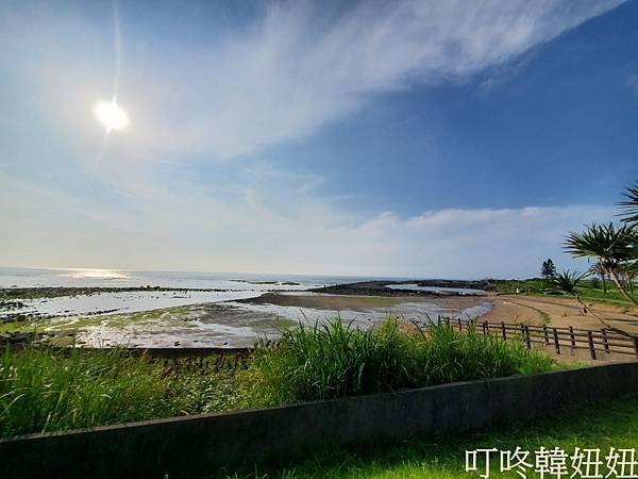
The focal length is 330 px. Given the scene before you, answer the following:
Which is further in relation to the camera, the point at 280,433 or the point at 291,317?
the point at 291,317

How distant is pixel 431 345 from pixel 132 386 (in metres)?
4.51

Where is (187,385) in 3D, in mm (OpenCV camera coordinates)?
(-2235, 2489, 5672)

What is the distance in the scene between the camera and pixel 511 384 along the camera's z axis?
16.7 feet

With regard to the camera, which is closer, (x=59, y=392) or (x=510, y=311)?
(x=59, y=392)

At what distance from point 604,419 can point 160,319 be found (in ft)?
80.9

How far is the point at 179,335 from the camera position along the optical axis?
18.3m

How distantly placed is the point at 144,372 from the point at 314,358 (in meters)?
2.59

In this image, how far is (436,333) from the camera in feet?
19.6

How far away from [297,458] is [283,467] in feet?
0.85

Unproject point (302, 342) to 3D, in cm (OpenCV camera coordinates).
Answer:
(-26, 162, 525)

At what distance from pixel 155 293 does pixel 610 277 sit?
58.0m

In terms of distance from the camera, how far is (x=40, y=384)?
3.56 metres

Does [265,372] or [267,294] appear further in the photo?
[267,294]

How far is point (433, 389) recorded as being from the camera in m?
4.59

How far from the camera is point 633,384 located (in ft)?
20.8

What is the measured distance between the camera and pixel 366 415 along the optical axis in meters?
4.24

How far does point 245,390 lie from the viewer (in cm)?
523

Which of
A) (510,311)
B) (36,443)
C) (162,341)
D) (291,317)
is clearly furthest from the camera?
(510,311)

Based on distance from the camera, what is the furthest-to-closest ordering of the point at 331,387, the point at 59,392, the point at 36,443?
the point at 331,387 → the point at 59,392 → the point at 36,443

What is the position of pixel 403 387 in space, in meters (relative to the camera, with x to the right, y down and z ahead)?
(1.20, 2.11, 4.75)

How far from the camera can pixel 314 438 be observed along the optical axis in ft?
13.0

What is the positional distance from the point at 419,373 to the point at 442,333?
119cm
